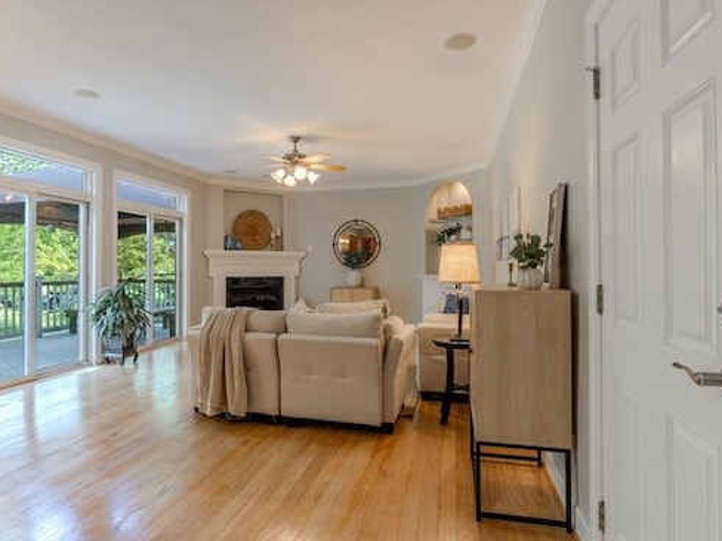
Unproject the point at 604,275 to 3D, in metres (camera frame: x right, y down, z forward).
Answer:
(0.88, 0.02, 1.64)

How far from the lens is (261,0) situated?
8.24 ft

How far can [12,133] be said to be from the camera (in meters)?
4.11

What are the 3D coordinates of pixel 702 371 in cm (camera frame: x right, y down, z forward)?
(77, 23, 103)

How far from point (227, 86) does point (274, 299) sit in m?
4.82

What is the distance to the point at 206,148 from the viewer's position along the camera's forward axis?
5.60m

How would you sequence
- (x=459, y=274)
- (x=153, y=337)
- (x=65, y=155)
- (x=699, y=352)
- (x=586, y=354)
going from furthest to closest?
(x=153, y=337) > (x=65, y=155) > (x=459, y=274) > (x=586, y=354) > (x=699, y=352)

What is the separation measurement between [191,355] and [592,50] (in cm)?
328

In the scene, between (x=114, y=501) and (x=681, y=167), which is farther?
(x=114, y=501)

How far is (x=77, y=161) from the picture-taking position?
190 inches

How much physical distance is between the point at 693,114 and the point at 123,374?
5.19m

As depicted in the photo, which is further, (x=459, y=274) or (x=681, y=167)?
(x=459, y=274)

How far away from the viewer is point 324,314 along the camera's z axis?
3.42m

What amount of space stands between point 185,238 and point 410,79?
466cm

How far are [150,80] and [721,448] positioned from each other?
4.12 metres

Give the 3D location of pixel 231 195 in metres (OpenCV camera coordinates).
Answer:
(-2.36, -1.35, 7.79)

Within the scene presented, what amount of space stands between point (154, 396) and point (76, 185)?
110 inches

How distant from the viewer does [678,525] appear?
1160 mm

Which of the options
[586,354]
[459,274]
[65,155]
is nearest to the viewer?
[586,354]

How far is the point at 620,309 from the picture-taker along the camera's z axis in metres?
1.51

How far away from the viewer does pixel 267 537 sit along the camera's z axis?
75.1 inches

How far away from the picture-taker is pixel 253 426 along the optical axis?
10.6 ft

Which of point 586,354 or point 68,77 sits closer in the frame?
point 586,354
